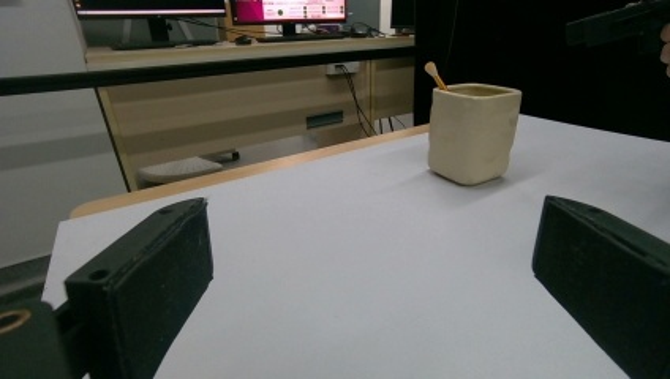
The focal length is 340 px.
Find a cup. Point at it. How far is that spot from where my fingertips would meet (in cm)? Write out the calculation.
Where the fingertips would meet: pixel (364, 212), depth ≈ 11.4 cm
Cup: pixel (476, 108), depth ≈ 37.0 cm
Ahead = object depth - fingertip depth = 37.0 - 11.4 = 25.6 cm
Right of the fingertips ≈ 14.3 cm
Down from the fingertips ≈ -9.6 cm
Straight-line distance = √(ahead² + right² + down²) = √(25.6² + 14.3² + (-9.6)²) = 30.9 cm
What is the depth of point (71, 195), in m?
1.215
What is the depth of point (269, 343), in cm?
21.9
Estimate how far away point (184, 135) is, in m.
1.384
